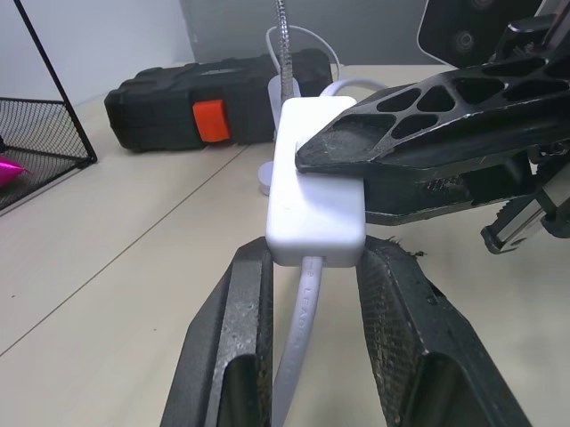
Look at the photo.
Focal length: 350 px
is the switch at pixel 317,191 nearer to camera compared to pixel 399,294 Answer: Nope
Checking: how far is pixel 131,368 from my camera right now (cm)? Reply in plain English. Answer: In camera coordinates, pixel 131,368 has a depth of 17.8 centimetres.
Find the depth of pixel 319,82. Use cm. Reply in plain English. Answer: Relative to the camera, pixel 319,82 sits at a depth of 31.4 centimetres.
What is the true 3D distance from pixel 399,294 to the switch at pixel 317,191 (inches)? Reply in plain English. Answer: distance from pixel 399,294 to the switch at pixel 317,191 is roughly 1.3 inches
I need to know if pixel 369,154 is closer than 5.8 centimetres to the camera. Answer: Nope
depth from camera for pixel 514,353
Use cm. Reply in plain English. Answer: Along the camera's viewing axis, pixel 514,353 is 15.7 centimetres out.
